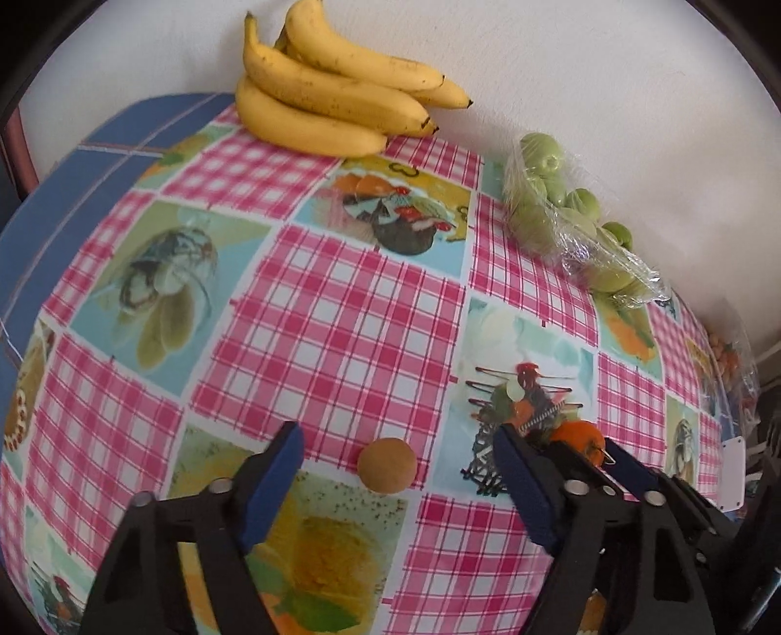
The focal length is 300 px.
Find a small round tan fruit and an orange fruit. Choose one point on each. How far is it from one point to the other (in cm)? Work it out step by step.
Small round tan fruit: at (387, 465), depth ≈ 11.5 cm
Orange fruit: at (579, 437), depth ≈ 13.6 cm
Offset in the image plane ≈ 10.3 cm
Depth offset = 13.6 − 11.5 = 2.1 cm
Total distance = √(offset in the image plane² + depth offset²) = √(10.3² + 2.1²) = 10.5 cm
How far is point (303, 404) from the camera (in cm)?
13.6
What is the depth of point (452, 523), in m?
0.130
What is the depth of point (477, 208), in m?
0.232
